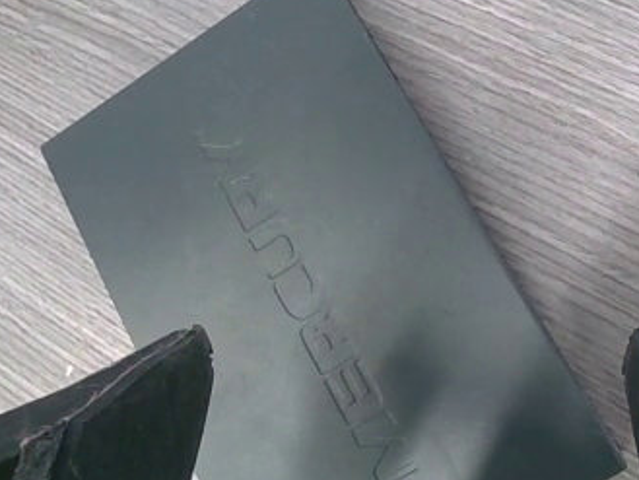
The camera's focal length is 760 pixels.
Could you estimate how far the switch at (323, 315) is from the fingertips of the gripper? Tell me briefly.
The distance from the fingertips to the switch at (323, 315) is 5.5 centimeters.
